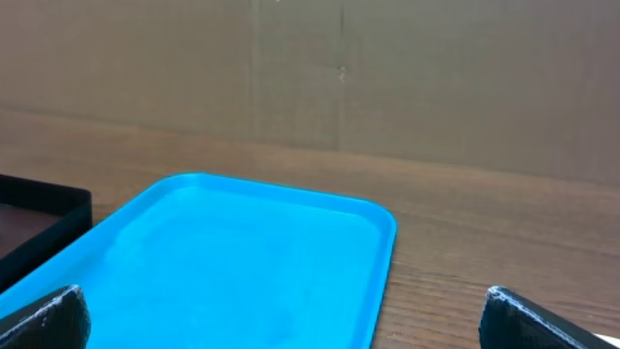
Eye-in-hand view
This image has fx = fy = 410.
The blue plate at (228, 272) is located 11.8 inches from the end effector's fingertips.
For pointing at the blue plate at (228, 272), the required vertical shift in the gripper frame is down.
